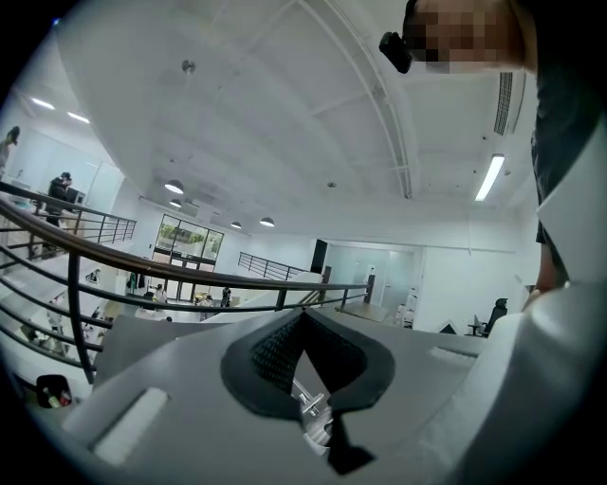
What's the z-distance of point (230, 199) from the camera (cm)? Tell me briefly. Point (230, 199) sits 580.5 cm from the camera.
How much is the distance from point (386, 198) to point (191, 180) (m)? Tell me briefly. In the real scene, point (386, 198) and point (191, 180) are separated by 6.821 m, point to point.
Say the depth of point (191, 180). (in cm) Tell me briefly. Looking through the camera, point (191, 180) is about 446.1 cm away.
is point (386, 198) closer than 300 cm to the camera no
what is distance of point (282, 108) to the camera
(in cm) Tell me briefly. The depth of point (282, 108) is 196.4 cm.
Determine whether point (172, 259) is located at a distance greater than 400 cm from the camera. yes
